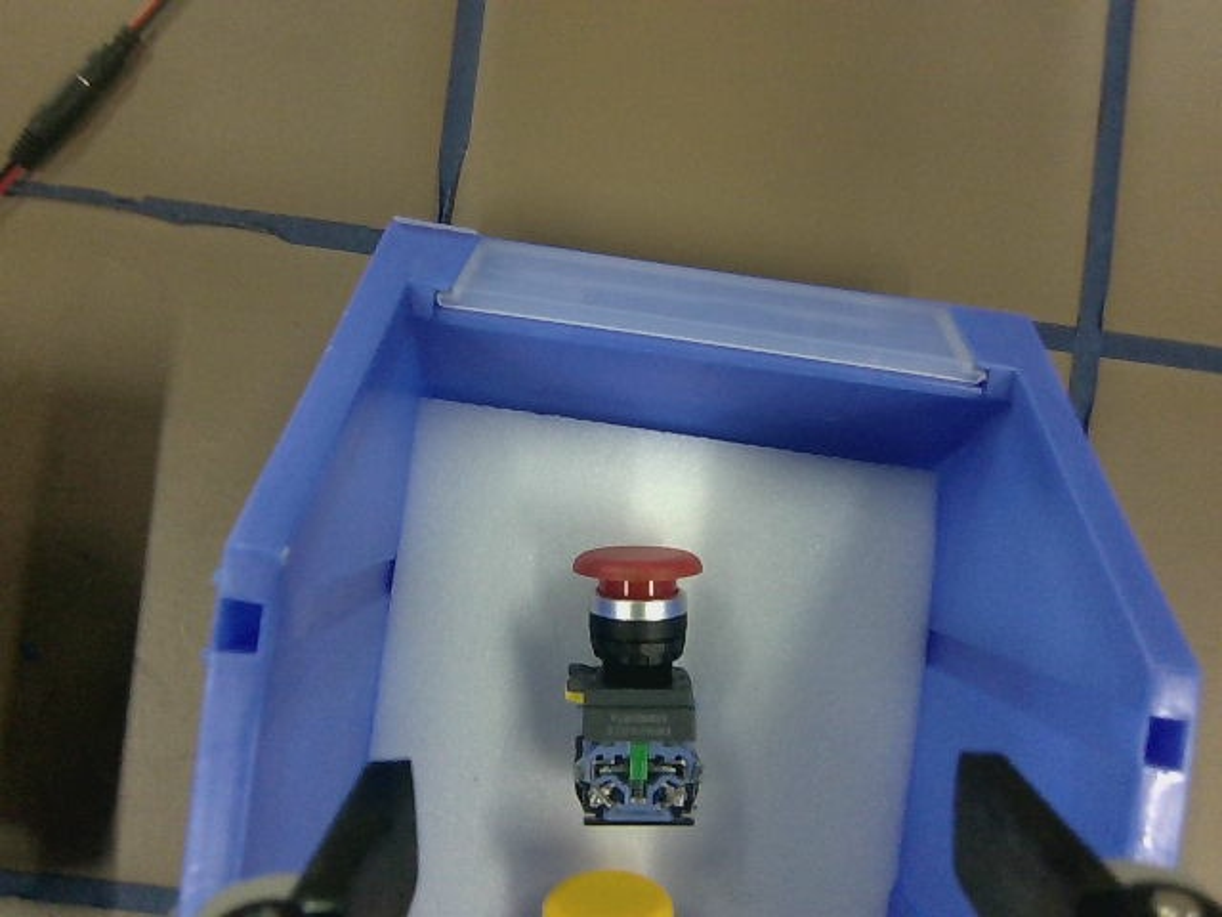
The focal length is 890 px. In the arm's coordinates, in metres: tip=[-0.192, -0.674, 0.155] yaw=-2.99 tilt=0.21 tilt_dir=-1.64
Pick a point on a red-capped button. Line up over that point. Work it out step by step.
Red-capped button: pixel (634, 669)
Spot straight below the gripper: (644, 695)
Offset right in the image ~ -0.003 m
Offset up in the image ~ 0.007 m
Image right, in the arm's axes = (cos(yaw), sin(yaw)) = (cos(-2.99), sin(-2.99)) = (-0.989, -0.151)
Image up, in the arm's axes = (-sin(yaw), cos(yaw)) = (0.151, -0.989)
Move = offset right * image right + offset up * image up = -0.003 * (-0.989, -0.151) + 0.007 * (0.151, -0.989) = (0.004, -0.006) m
Goal = tip + move = (-0.192, -0.674) + (0.004, -0.006) = (-0.188, -0.680) m
Length of the move = sqrt(0.004**2 + (-0.006)**2) = 0.007 m
Lined up before moving (within 0.02 m)? 0.007 < 0.02, so yes
